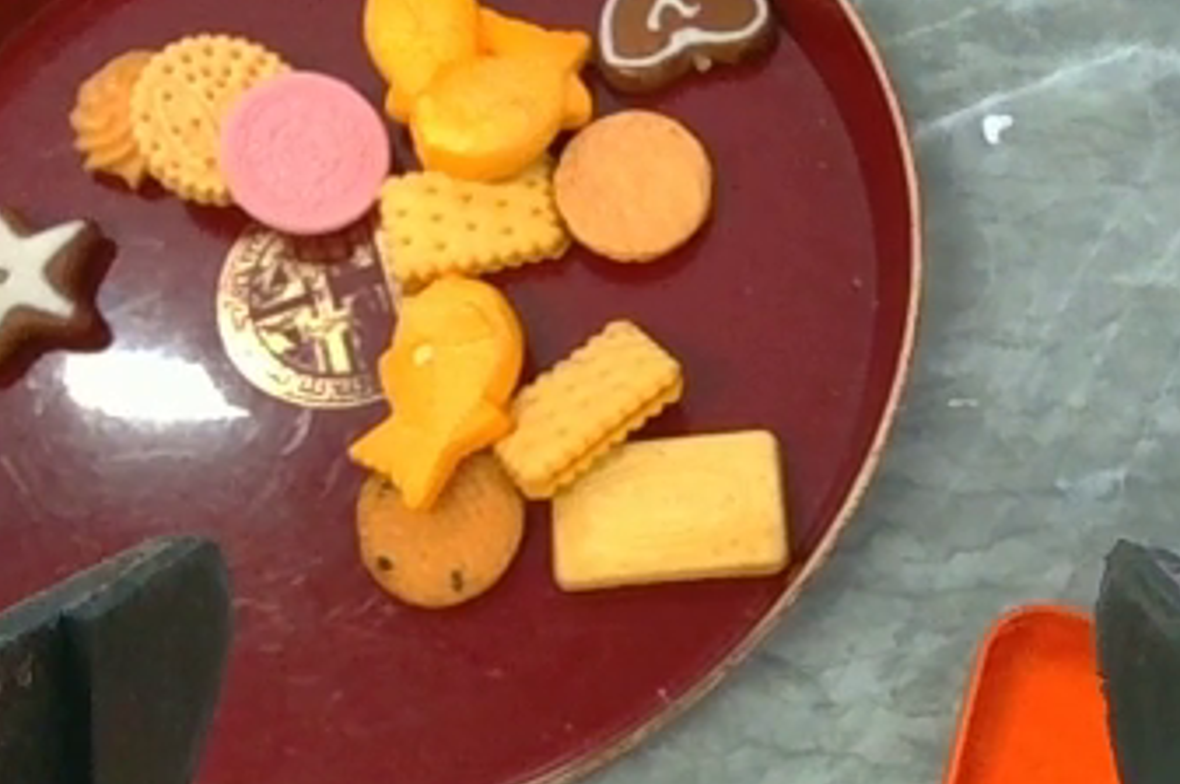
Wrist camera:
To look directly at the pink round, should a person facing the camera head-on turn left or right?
right

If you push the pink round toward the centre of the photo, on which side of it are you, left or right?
left

